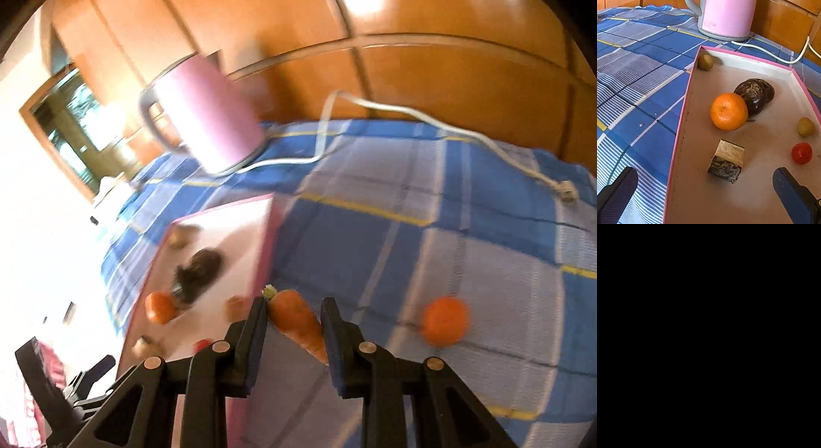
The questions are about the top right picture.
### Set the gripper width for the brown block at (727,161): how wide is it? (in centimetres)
The brown block at (727,161) measures 2.4 centimetres across.

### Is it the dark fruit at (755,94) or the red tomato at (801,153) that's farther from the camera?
Measured from the camera, the farther of the dark fruit at (755,94) and the red tomato at (801,153) is the dark fruit.

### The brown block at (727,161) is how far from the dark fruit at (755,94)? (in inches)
The segment joining the dark fruit at (755,94) and the brown block at (727,161) has a length of 3.9 inches.

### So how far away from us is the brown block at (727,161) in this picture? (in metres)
Seen from the camera, the brown block at (727,161) lies at a depth of 0.124 metres.

